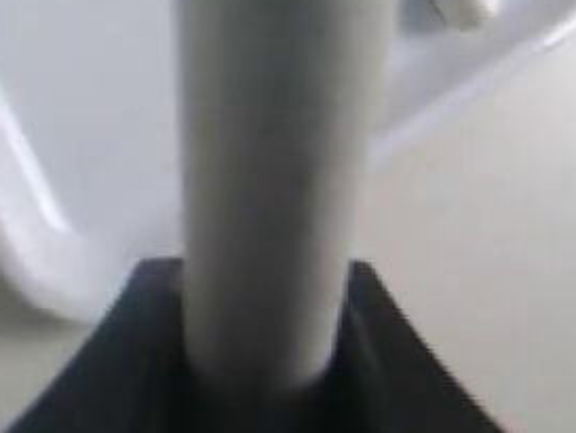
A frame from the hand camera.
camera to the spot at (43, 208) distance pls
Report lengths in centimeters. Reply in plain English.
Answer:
The spot at (43, 208) sits 23.7 centimeters from the camera.
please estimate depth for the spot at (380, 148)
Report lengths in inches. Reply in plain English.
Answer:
The camera is separated from the spot at (380, 148) by 10.9 inches.
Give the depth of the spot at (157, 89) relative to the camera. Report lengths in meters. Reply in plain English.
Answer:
The spot at (157, 89) is at a depth of 0.247 meters.
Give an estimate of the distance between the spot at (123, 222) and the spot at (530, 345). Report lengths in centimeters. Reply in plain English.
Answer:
The Euclidean distance from the spot at (123, 222) to the spot at (530, 345) measures 13.1 centimeters.
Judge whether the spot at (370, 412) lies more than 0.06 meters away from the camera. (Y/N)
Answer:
Y
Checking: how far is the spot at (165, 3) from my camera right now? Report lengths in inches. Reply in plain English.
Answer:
The distance from the camera to the spot at (165, 3) is 9.7 inches.
